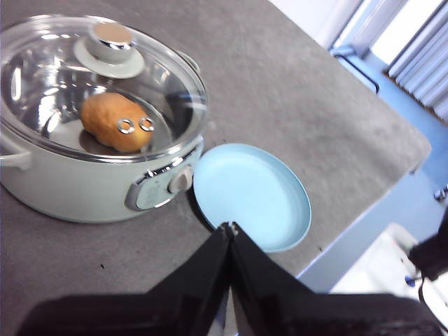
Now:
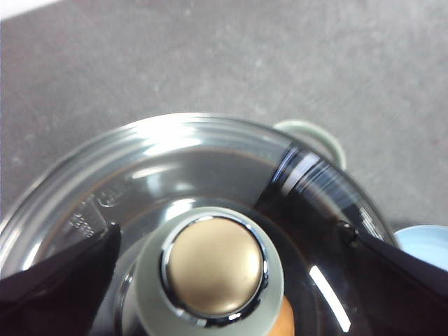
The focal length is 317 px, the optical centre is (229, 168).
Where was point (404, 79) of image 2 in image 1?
[269, 88]
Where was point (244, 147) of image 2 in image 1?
[145, 44]
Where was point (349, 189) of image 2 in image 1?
[194, 75]
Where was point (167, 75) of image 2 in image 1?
hidden
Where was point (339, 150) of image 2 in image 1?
[198, 67]
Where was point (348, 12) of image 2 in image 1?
[247, 47]
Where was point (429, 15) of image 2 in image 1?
[299, 64]
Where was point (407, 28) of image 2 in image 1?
[281, 66]
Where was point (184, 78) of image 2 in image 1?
hidden
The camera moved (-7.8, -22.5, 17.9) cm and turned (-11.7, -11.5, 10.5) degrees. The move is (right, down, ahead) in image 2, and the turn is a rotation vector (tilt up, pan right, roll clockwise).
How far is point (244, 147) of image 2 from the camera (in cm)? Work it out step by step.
Same point in image 1: (145, 44)
Lens distortion: small
Without the rotation = (145, 44) rotated by (11.7, 11.5, -10.5) degrees = (177, -17)
Shift in y = -17 - 147 = -164 px
Pixels from centre = -17 - 168 = -185 px
Depth = (focal length * move down - pixels from centre * move ahead) / shift = (317 * (-22.5) - (-185) * 17.9) / (-164) = (-7132.5 - (-3311.5)) / (-164) = -3821 / (-164) = 23.3 cm
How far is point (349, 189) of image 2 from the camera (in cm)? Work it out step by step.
Same point in image 1: (194, 75)
Lens distortion: small
Without the rotation = (194, 75) rotated by (11.7, 11.5, -10.5) degrees = (234, 3)
Shift in y = 3 - 189 = -186 px
Pixels from centre = 3 - 168 = -165 px
Depth = (focal length * move down - pixels from centre * move ahead) / shift = (317 * (-22.5) - (-165) * 17.9) / (-186) = (-7132.5 - (-2953.5)) / (-186) = -4179 / (-186) = 22.5 cm
